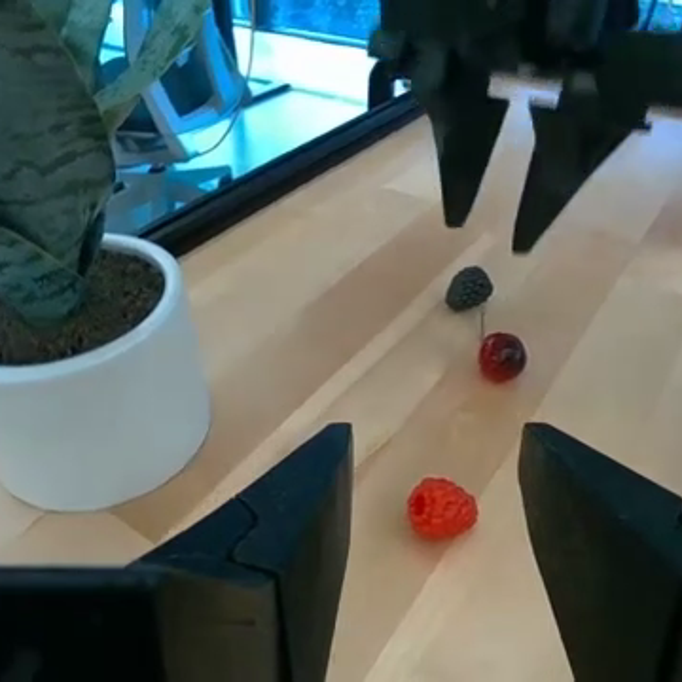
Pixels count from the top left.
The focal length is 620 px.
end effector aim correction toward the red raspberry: 1.7cm to the right, 7.9cm down
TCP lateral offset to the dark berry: 4.5cm to the right
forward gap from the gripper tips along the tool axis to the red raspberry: 9.9cm
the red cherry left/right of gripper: right
